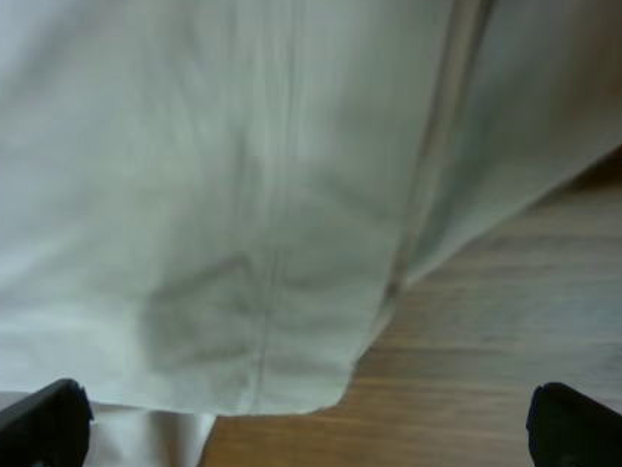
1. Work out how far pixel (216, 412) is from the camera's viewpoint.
Close to 22.2 centimeters.
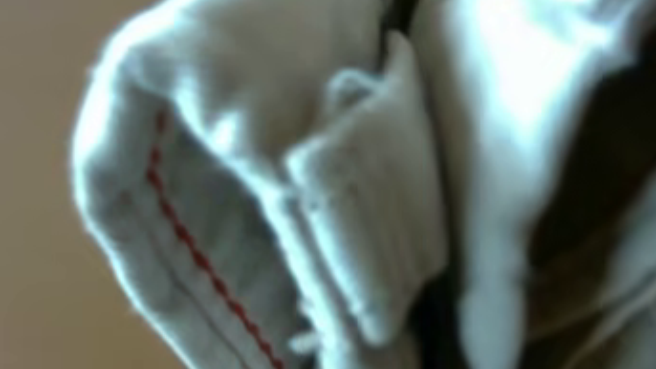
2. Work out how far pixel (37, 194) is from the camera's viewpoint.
Close to 27.3 centimeters.
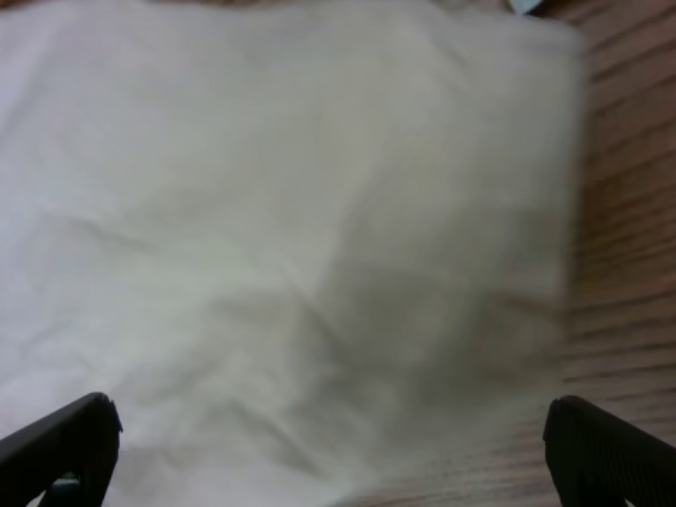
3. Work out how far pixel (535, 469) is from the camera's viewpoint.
Close to 18.1 centimeters.
